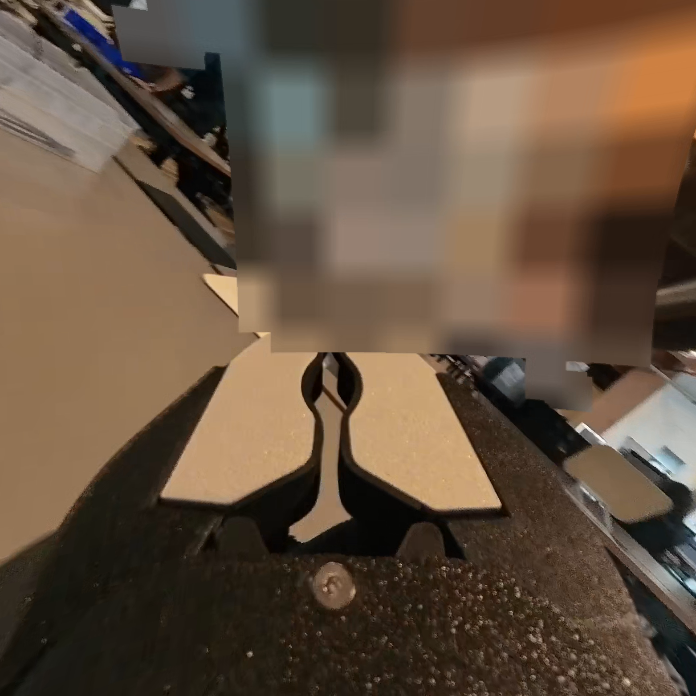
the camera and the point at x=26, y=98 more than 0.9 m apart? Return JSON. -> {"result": false}
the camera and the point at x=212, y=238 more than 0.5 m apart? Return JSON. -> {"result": true}
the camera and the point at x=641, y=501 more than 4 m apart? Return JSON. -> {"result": false}
